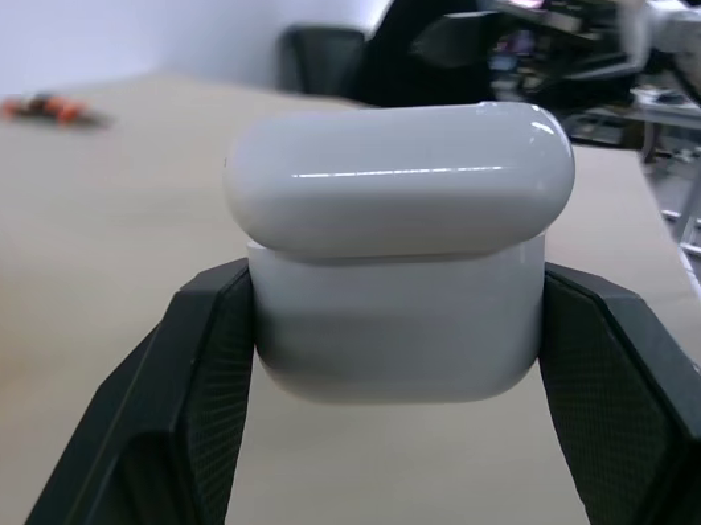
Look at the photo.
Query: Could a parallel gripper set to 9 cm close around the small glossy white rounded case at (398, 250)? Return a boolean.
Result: True
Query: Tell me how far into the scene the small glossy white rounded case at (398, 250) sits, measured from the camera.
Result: 8 cm.
